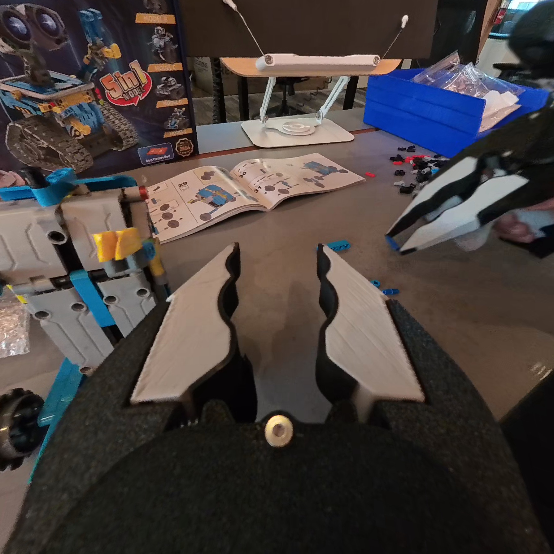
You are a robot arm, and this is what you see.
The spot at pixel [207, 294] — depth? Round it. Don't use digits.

ten centimetres

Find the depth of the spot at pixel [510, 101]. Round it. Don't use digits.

forty-three centimetres

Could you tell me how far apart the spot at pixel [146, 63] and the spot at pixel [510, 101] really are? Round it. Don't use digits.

sixty-one centimetres

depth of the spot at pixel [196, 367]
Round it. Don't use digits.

seven centimetres

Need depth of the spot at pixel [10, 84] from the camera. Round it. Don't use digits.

twenty-seven centimetres

